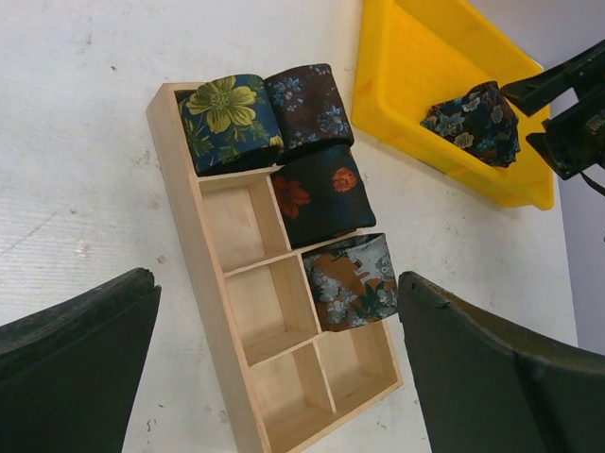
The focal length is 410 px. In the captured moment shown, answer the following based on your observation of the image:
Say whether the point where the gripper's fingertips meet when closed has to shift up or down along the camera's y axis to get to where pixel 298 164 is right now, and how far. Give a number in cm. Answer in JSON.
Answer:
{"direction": "up", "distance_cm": 7.1}

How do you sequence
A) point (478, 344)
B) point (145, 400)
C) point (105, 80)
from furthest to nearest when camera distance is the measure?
point (105, 80) → point (145, 400) → point (478, 344)

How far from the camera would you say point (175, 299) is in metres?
0.340

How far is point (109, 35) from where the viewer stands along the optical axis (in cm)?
34.6

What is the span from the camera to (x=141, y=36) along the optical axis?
0.362m

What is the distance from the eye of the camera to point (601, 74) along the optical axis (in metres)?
0.449

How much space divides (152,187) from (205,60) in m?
0.141

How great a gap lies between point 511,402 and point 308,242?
28.6 centimetres

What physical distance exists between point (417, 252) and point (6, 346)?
494 mm

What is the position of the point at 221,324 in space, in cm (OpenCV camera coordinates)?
(-6.4, 7.7, 31.8)

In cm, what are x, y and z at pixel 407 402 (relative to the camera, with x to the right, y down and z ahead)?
(12.1, 20.4, 47.2)

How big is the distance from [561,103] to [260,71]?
22.25 inches

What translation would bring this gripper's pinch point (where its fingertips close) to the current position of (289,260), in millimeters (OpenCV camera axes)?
(-1, 11, 215)

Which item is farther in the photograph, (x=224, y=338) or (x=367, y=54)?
(x=367, y=54)

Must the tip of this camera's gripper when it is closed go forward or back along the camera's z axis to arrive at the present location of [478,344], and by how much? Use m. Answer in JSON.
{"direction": "back", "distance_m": 0.064}

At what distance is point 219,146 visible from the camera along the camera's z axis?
29.6 cm

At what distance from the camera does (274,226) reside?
0.371m

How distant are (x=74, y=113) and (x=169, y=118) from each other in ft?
0.260

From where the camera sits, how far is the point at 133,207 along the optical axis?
1.094 feet

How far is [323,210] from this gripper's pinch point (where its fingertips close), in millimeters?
198

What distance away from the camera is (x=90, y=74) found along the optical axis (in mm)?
331

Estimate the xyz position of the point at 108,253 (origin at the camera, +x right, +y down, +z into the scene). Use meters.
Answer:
(-0.153, 0.021, 0.316)

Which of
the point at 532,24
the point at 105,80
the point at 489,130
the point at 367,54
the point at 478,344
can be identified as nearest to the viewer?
the point at 478,344

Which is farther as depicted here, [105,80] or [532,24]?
[532,24]

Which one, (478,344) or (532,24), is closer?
(478,344)

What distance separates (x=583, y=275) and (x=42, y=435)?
0.910m

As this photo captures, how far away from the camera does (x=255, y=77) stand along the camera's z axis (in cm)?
30.7
